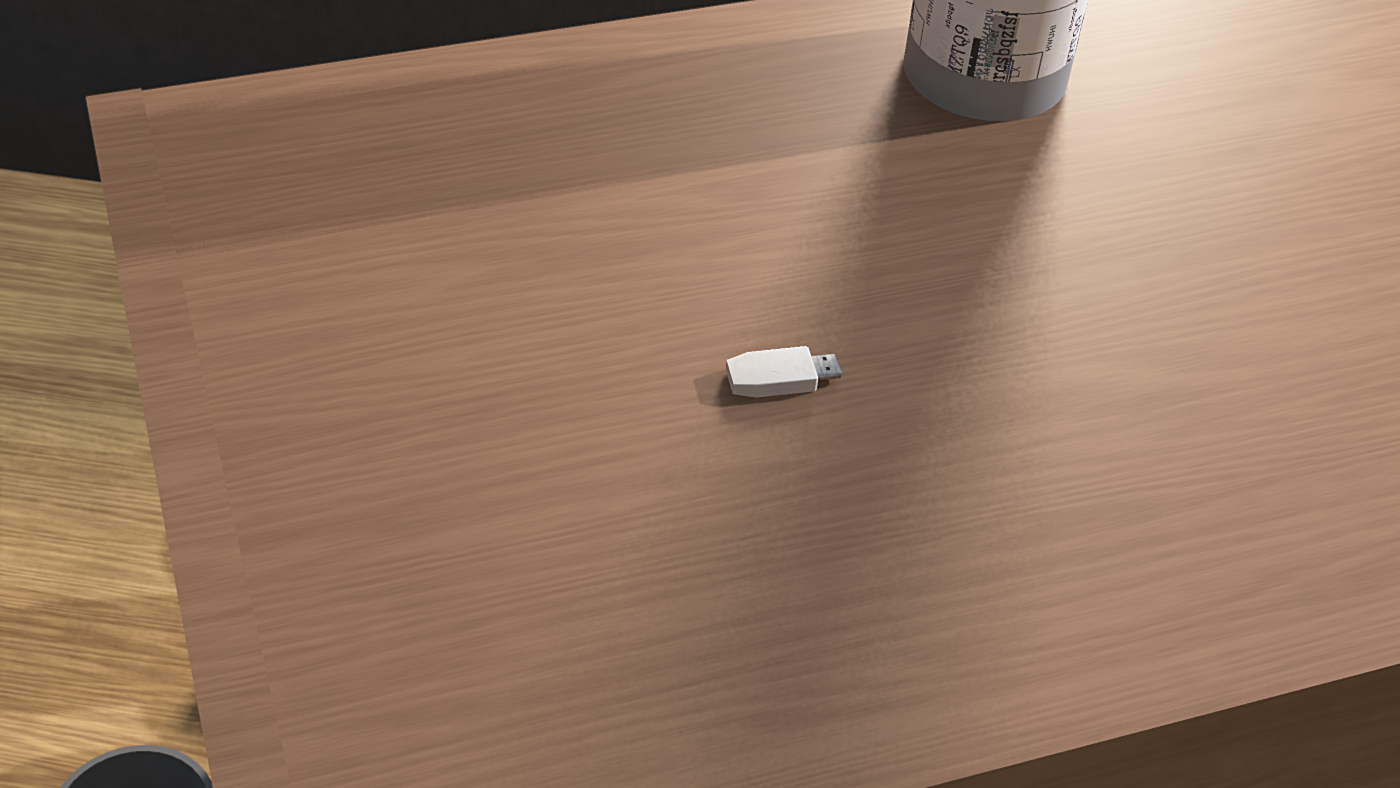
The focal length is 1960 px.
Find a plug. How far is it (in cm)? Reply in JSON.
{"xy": [780, 371], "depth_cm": 51.3}
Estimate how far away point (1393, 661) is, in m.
0.465
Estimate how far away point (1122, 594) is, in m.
0.475
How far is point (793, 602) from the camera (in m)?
0.468
